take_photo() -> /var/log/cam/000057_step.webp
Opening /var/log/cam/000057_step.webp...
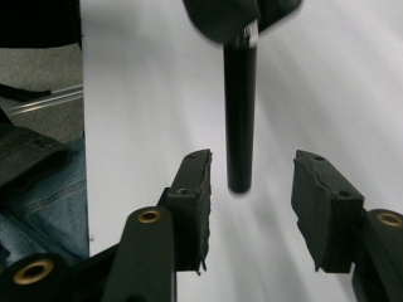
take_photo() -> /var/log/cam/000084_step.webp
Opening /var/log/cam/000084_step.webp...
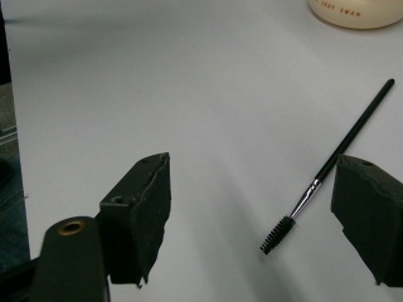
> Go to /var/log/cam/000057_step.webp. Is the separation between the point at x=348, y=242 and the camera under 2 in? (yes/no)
no
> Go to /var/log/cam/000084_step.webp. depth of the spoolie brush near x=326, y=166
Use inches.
6.7 in
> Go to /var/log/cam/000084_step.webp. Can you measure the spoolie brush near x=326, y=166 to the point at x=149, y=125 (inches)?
5.3 in
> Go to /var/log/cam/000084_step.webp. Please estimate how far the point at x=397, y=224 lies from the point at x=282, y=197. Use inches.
4.1 in
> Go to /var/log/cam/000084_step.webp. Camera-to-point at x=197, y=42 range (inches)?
10.8 in
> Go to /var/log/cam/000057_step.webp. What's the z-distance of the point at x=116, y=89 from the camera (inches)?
8.9 in
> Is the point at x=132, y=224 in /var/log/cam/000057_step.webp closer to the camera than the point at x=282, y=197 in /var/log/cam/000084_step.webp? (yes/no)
yes
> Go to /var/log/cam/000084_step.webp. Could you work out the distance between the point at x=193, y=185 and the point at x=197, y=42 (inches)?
6.3 in
